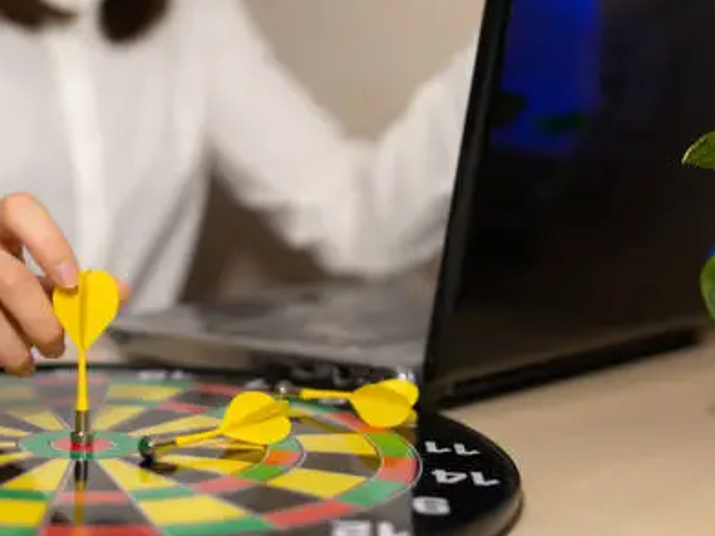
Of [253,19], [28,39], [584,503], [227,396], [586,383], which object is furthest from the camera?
[253,19]

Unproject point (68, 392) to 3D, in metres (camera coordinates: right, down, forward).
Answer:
(-0.19, 0.08, 0.75)

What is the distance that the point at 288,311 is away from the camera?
1.06m

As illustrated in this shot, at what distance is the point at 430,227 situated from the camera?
1.19 m

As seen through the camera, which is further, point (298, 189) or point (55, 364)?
point (298, 189)

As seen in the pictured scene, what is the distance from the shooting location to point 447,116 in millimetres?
1165

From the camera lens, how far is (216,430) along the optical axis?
0.63 metres

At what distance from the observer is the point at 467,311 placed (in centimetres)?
78

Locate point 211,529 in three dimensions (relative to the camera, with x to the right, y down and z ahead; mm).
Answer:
(-63, 113, 496)

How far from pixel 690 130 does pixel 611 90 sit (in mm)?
119

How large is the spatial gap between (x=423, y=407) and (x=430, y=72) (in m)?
0.57

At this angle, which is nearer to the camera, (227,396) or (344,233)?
(227,396)

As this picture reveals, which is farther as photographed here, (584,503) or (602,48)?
(602,48)

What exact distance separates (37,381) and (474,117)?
0.34m

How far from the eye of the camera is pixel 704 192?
989 mm

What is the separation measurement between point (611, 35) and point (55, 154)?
622 mm

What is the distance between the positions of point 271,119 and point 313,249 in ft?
0.55

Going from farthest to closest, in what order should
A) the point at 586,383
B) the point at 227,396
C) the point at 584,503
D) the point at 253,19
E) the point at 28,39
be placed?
1. the point at 253,19
2. the point at 28,39
3. the point at 586,383
4. the point at 227,396
5. the point at 584,503

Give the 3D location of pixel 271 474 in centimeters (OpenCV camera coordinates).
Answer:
(-4, 10, 58)

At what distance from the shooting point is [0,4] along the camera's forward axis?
3.87ft

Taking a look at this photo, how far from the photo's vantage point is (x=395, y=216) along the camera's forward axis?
1264mm

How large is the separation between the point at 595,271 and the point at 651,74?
16 centimetres

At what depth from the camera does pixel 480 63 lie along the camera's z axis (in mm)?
734
